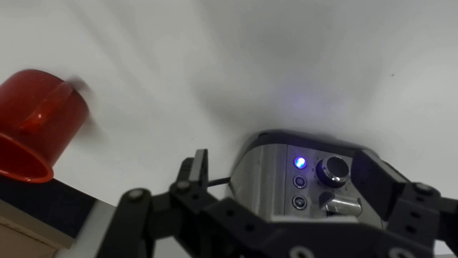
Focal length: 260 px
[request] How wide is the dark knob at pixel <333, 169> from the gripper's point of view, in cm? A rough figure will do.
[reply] Approx. 3 cm.
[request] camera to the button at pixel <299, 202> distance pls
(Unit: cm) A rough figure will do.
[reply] Approx. 21 cm.
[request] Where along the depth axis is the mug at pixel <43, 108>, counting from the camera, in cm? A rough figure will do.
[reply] Approx. 23 cm.
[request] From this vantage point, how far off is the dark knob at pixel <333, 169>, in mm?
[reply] Approx. 218 mm.
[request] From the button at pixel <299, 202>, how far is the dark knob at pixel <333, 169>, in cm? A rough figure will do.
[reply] Approx. 4 cm.
